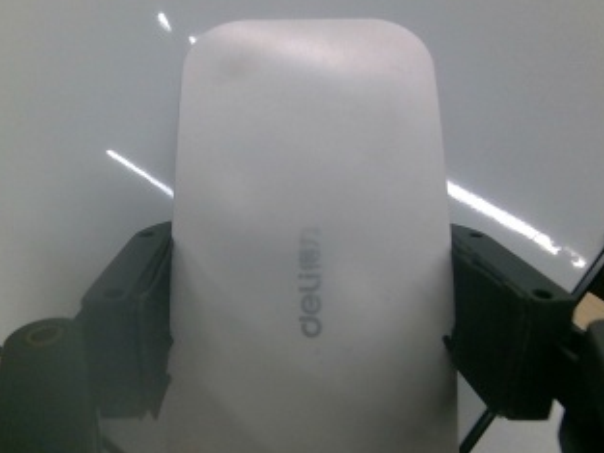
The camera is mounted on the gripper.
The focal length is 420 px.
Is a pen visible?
no
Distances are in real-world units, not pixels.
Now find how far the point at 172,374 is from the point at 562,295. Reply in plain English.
It's about 0.07 m.
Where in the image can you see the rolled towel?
I can't tell, because I don't see any rolled towel.
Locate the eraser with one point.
307,245
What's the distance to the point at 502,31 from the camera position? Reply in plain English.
That's 0.13 m.
